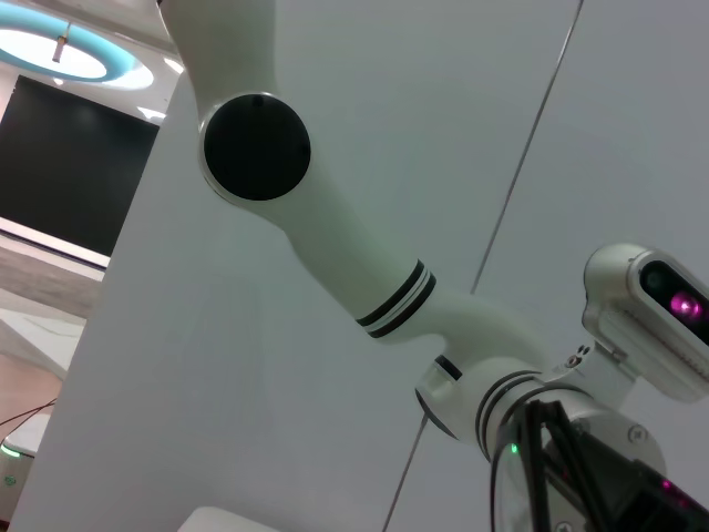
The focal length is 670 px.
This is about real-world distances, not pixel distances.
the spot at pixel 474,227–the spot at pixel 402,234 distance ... 7.4 centimeters
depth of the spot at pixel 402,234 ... 68.8 centimeters
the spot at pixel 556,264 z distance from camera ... 69.4 centimeters
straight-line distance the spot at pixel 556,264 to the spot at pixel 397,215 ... 17.2 centimeters
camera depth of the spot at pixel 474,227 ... 68.8 centimeters
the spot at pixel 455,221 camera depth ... 68.8 centimeters
